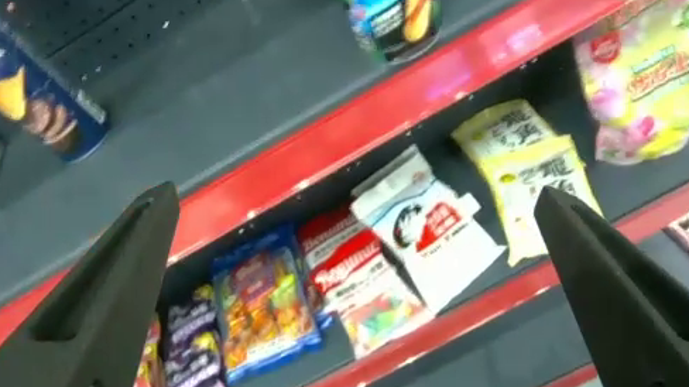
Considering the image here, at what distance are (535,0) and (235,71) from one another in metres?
0.255

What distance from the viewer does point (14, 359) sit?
0.227 ft

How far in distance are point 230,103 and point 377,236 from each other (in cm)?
36.9

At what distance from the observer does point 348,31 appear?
39.2 cm

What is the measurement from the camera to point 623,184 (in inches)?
26.25

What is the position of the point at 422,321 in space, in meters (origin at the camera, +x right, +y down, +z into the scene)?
(0.109, 0.181, 0.646)

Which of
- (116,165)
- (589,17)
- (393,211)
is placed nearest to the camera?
(589,17)

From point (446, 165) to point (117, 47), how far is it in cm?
51.8

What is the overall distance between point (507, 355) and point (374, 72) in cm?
80.2

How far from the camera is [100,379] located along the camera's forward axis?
0.077 metres

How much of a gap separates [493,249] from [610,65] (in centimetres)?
27.3

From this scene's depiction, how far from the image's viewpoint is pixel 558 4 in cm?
33.9

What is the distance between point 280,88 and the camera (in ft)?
1.259

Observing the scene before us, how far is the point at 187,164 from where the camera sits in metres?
0.371

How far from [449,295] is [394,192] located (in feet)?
0.593

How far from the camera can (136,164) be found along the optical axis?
0.406 meters

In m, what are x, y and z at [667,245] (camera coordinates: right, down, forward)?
(0.651, 0.105, 0.955)

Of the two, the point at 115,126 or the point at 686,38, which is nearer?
the point at 115,126

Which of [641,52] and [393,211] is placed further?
[393,211]

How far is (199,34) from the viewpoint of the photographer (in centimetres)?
51.6

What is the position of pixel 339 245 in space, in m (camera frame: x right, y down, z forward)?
(-0.009, 0.084, 0.738)

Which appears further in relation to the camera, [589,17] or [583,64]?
[583,64]

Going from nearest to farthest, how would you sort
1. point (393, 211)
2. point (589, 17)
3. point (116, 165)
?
point (589, 17) < point (116, 165) < point (393, 211)
